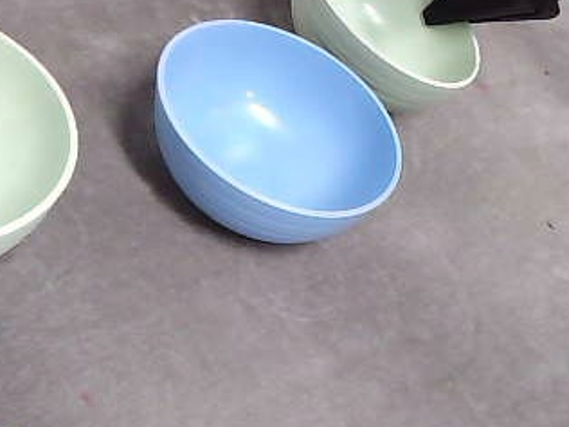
Input: What distance is the blue bowl seen at x=276, y=130 from the camera at? A rough figure will do. Write numbers in words.
Output: forty-nine centimetres
Input: Along the viewing direction, how far away is the spot at pixel x=197, y=18? A rough figure will do. Write numbers in words.
Output: fifty-five centimetres
Input: Quick sanity check: the spot at pixel x=431, y=204 more than 37 centimetres out from the camera? Yes or no?
Output: yes
Input: The spot at pixel x=456, y=379 or the spot at pixel x=80, y=343: which one is farther away from the camera?
Output: the spot at pixel x=456, y=379
Input: How distant is the blue bowl seen at x=276, y=130 from the spot at pixel x=80, y=343? A rough figure will do. Write numbers in words.
Output: nineteen centimetres
